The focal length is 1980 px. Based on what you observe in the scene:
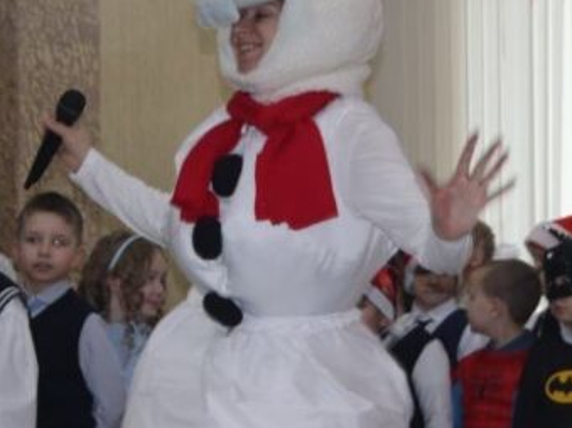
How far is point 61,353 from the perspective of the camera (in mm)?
4842

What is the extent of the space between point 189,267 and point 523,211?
5005 mm

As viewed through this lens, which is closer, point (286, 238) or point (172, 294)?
point (286, 238)

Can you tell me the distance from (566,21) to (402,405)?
507 centimetres

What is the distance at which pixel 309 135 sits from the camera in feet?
12.5

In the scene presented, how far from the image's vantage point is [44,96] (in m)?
7.16

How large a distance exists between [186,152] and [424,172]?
56 centimetres

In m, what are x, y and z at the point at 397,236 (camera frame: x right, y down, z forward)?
(0.21, 0.04, 3.68)

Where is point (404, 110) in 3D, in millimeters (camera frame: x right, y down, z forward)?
(543, -477, 9115)

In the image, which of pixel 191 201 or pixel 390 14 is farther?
pixel 390 14

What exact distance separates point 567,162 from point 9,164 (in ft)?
8.73

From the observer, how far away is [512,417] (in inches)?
213

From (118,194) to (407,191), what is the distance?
0.75 meters

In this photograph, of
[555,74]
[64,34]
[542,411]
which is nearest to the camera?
[542,411]

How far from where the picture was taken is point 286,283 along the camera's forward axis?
12.3ft

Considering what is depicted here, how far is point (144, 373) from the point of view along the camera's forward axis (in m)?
3.82

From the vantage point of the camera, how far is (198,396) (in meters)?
3.69

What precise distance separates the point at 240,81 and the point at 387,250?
0.45m

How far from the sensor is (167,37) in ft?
27.7

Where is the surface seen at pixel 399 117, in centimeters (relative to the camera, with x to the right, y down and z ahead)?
(52, -45, 913)

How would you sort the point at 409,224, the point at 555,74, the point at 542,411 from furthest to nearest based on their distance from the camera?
1. the point at 555,74
2. the point at 542,411
3. the point at 409,224

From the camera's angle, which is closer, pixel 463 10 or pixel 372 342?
pixel 372 342

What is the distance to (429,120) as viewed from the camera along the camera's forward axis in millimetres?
9022
